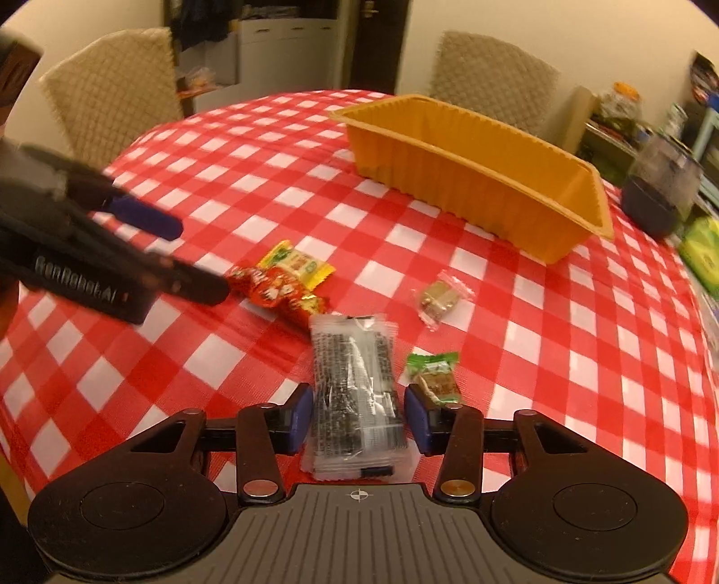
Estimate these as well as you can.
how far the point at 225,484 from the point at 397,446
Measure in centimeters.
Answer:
~8.2 centimetres
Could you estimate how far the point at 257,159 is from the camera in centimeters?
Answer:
~33.2 centimetres
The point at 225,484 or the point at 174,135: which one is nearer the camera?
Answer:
The point at 225,484
